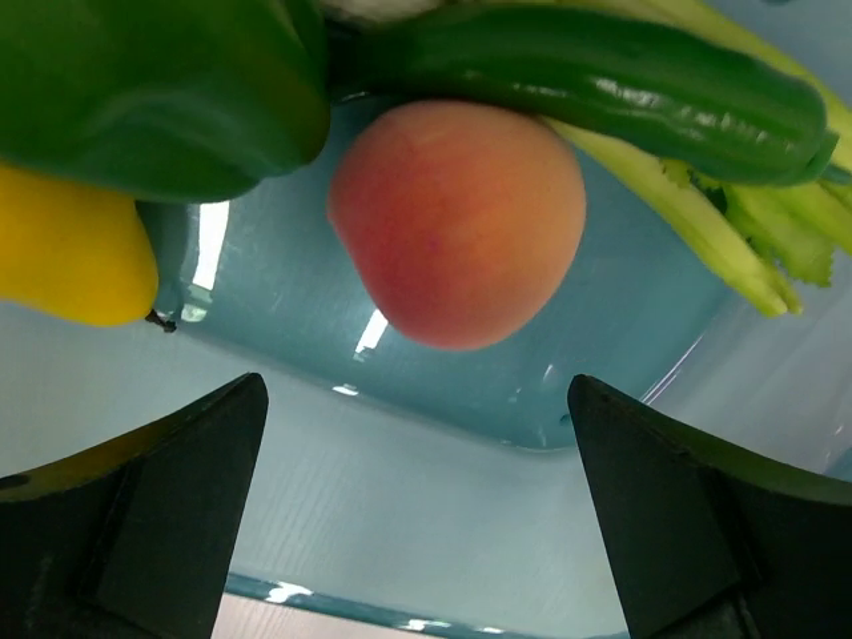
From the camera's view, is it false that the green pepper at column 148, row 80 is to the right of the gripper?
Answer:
Yes.
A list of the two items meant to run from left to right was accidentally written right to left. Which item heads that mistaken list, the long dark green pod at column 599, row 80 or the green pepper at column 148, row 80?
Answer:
The long dark green pod.
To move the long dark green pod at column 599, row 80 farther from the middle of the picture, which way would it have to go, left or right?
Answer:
Right.
